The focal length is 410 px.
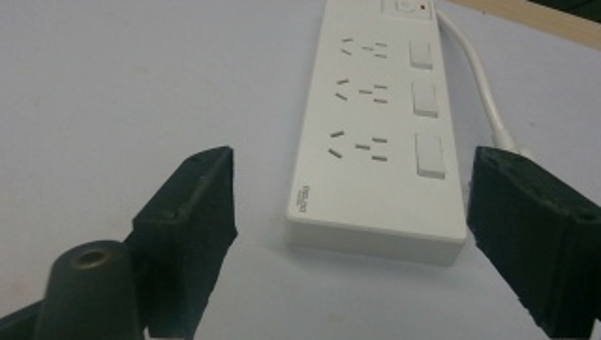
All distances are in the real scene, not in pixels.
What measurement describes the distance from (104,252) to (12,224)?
18.3 centimetres

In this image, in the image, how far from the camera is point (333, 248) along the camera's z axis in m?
0.205

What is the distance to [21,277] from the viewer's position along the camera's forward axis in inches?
7.63

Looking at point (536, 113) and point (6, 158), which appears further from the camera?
point (536, 113)

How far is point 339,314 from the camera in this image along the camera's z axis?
18.8cm

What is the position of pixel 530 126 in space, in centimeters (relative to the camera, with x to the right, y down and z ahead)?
(15.5, -2.9, 26.8)

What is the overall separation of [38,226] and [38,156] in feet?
0.160

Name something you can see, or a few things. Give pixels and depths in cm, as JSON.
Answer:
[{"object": "power strip", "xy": [382, 123], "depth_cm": 22.9}]

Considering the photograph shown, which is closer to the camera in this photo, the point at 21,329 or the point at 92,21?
the point at 21,329

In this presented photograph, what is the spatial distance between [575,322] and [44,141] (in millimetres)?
268

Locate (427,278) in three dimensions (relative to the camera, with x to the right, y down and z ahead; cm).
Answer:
(6.2, 5.3, 20.0)

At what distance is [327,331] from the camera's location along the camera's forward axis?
18.3 cm

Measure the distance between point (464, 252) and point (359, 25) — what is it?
173 millimetres

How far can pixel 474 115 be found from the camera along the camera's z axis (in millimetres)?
272

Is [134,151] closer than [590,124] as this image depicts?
Yes

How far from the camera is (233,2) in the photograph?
0.347m

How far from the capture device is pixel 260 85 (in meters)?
0.282

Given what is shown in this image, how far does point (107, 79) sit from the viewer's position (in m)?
0.281
